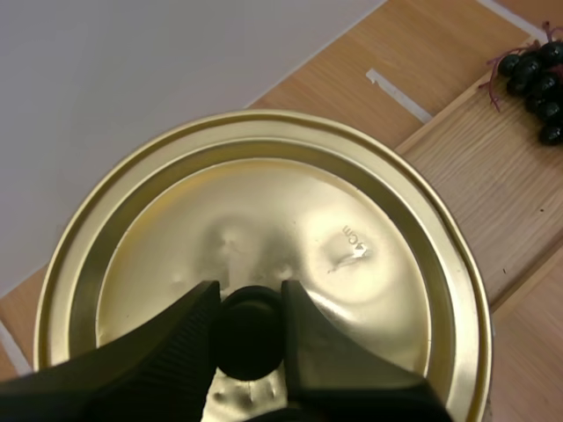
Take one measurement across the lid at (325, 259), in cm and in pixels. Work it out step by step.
Real size ≈ 16.1 cm
Edges: (67, 228), (479, 279)
Size in pixels = √((479 - 67)² + (279 - 228)²) = 415 px
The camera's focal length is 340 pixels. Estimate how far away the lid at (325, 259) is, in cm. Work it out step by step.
Depth = focal length × real size / size in pixels = 340 × 16.1 / 415 = 13.2 cm
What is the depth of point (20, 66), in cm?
42.0
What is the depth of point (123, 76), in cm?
40.2
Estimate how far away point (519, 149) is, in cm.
32.2
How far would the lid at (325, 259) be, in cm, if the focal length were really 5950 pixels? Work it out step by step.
Depth = focal length × real size / size in pixels = 5950 × 16.1 / 415 = 230.8 cm
